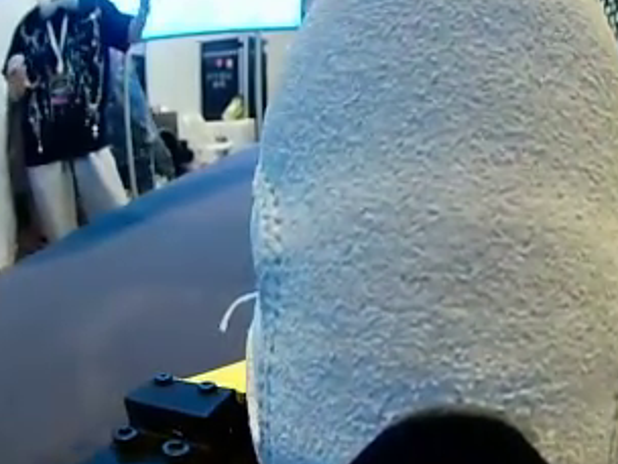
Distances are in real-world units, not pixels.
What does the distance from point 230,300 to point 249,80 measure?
4407 millimetres

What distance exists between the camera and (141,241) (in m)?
0.353

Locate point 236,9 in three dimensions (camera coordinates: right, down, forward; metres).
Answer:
(-0.381, -0.969, 1.734)

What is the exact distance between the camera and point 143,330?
21.0 cm

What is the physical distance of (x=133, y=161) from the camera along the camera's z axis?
6.402 feet

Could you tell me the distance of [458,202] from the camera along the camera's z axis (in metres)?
0.052

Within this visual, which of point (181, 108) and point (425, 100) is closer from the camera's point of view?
point (425, 100)

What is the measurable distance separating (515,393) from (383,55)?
5.0cm

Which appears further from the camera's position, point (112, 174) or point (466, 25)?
point (112, 174)

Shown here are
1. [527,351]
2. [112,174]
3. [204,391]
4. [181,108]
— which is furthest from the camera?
[181,108]

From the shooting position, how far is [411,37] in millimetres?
53

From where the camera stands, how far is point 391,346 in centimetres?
5.4

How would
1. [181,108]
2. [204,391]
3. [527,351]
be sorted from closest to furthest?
1. [527,351]
2. [204,391]
3. [181,108]

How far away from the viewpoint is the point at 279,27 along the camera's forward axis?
5.876 ft

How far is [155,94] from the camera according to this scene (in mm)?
3801

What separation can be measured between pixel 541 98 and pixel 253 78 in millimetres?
4571

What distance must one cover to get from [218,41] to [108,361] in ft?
15.200

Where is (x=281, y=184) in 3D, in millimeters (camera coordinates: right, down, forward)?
(-4, -7, 64)

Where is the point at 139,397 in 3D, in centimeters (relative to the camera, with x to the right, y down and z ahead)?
(-3.9, 3.5, 8.4)

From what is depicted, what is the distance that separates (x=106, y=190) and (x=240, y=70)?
3127 millimetres

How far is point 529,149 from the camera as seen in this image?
0.161 ft
